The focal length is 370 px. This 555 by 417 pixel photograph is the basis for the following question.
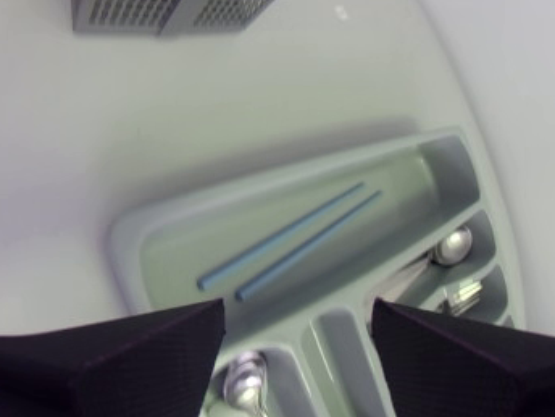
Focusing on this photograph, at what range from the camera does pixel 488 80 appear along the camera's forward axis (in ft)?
1.687

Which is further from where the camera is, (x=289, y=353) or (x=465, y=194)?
(x=465, y=194)

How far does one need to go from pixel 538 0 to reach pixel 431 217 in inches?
16.76

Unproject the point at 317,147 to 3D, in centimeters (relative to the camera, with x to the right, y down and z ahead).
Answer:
(3.3, -5.1, 30.4)

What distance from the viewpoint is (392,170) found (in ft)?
1.160

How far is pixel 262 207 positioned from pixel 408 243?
0.118 meters

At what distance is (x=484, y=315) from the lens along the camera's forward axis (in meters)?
0.343

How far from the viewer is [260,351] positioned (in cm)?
19.4

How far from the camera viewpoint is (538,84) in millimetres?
451

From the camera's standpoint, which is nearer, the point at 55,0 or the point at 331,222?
the point at 55,0

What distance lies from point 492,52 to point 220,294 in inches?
22.31

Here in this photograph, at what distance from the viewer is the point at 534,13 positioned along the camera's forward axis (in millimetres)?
411

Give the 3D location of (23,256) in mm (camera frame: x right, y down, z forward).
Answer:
(-137, 25, 161)

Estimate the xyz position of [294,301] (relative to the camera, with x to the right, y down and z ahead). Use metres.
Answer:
(0.010, 0.059, 0.227)

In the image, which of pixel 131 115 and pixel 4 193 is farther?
pixel 131 115

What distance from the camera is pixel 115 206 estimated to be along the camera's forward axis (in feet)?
0.654

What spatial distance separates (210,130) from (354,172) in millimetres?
134

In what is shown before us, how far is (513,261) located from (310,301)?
0.479 meters

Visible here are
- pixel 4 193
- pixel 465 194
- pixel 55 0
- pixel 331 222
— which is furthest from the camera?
pixel 465 194

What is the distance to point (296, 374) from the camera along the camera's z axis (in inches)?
7.74

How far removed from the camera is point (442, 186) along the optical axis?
0.379 meters

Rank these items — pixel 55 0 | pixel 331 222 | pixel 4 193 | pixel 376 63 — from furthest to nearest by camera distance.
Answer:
pixel 376 63 > pixel 331 222 > pixel 55 0 > pixel 4 193

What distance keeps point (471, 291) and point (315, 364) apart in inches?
8.82
